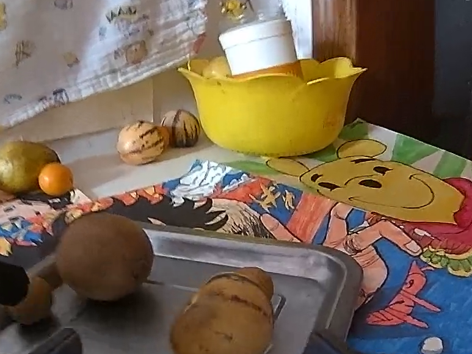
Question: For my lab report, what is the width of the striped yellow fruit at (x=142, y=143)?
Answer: approx. 5 centimeters

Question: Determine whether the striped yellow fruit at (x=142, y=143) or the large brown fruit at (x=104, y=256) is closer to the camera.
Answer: the large brown fruit

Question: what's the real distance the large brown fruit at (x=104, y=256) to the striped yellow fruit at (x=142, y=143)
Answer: approx. 26 centimeters

